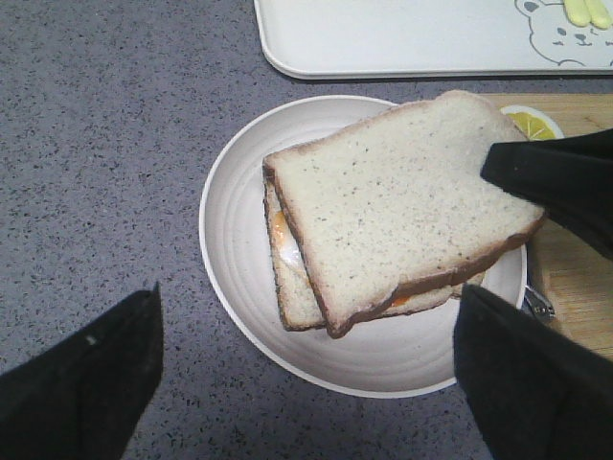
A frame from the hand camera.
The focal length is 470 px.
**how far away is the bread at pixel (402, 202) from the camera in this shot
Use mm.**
242 mm

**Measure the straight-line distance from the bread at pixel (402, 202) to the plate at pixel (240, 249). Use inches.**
4.1 in

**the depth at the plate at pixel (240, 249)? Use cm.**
28.7 cm

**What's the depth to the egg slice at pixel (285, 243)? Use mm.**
271 mm

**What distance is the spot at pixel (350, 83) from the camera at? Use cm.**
37.7 cm

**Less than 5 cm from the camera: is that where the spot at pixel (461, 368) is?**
no

